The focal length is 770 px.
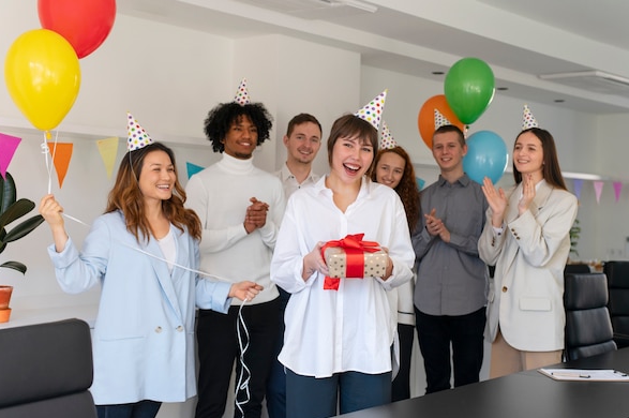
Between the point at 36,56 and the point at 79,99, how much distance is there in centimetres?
141

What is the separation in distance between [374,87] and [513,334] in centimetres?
287

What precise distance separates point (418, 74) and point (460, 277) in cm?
275

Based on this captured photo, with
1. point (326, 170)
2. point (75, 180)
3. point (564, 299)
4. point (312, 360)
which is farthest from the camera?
point (326, 170)

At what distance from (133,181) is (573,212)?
1802 mm

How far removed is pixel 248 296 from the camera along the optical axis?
8.84ft

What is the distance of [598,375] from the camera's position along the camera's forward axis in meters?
2.46

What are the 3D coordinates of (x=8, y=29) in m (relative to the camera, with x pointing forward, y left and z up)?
(3.74, 1.48, 0.87)

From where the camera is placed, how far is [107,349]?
2584 millimetres

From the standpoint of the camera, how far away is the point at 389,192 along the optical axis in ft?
8.71

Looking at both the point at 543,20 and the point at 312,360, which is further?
the point at 543,20

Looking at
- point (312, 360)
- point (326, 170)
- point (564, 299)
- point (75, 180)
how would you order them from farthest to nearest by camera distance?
point (326, 170) → point (75, 180) → point (564, 299) → point (312, 360)

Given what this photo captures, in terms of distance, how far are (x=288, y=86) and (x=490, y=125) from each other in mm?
2742

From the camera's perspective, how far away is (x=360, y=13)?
432 centimetres

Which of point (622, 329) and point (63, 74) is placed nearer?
point (63, 74)

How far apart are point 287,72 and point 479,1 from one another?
1366mm

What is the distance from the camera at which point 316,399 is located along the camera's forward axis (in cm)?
248

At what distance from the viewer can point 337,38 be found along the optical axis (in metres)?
4.73

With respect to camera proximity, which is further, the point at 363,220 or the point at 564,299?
the point at 564,299

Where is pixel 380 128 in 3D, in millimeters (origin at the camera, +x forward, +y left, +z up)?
(5594, -483, 588)

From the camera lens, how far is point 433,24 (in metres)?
4.68

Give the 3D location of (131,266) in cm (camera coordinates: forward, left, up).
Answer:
(264, 63, -20)

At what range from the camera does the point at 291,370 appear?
2.52 m
